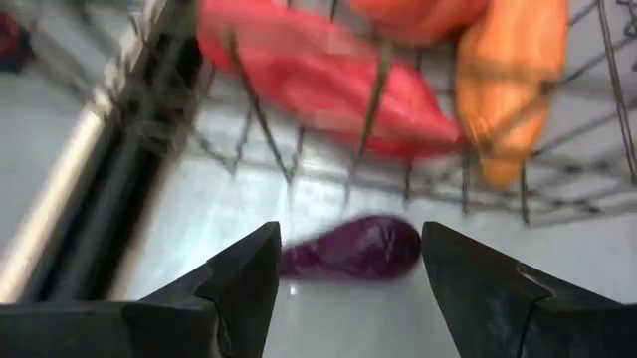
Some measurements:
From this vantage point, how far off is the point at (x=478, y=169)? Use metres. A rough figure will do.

It's roughly 0.14 m from the lens.

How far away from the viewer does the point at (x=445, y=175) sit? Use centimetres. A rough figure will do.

It's about 14 cm away.

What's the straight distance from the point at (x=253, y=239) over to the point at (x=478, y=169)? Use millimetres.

Estimated: 105 mm.

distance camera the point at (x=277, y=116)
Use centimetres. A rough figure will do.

About 15 cm.

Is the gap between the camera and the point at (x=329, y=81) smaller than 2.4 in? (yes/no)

No

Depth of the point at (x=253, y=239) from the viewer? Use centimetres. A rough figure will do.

Roughly 9 cm.

